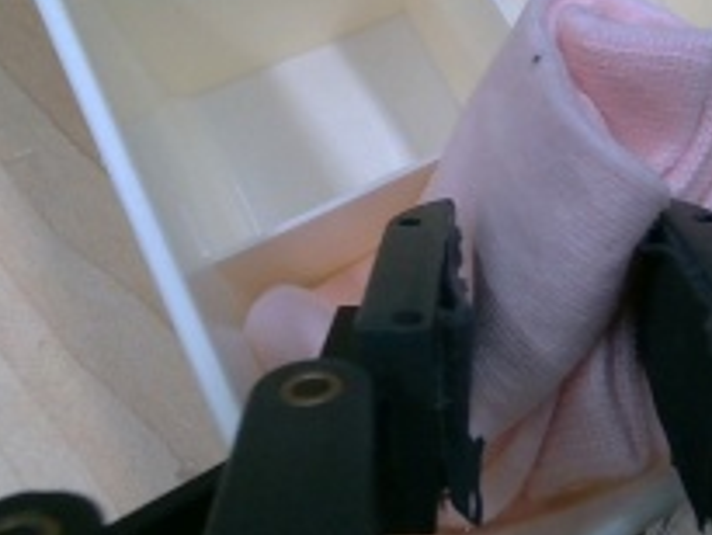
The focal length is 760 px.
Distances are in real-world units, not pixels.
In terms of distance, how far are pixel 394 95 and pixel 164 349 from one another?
76 millimetres

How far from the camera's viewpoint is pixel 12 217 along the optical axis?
17.9 cm

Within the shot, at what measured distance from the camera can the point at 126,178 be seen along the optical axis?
0.314 ft

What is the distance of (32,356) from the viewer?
171 mm

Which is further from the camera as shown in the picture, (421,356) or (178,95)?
(178,95)

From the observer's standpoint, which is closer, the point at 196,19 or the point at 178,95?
the point at 196,19

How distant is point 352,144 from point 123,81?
5.9 centimetres

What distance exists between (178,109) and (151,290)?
0.041 metres

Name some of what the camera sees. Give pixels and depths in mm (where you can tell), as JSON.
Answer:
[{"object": "white plastic compartment tray", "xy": [109, 165], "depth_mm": 97}, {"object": "soft pink folded cloth", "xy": [588, 165]}]

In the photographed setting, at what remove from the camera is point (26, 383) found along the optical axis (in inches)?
6.67

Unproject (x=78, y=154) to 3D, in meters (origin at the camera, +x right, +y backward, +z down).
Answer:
(-0.062, -0.182, -0.026)

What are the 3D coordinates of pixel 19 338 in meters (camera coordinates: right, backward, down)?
(-0.068, -0.172, 0.014)

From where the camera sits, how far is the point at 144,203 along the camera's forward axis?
9.5 centimetres

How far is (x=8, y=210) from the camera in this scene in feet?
0.590

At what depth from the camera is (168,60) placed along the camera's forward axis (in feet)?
0.543

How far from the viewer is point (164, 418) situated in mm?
166

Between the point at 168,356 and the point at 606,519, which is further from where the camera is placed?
the point at 168,356

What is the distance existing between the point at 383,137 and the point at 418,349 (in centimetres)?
11.5
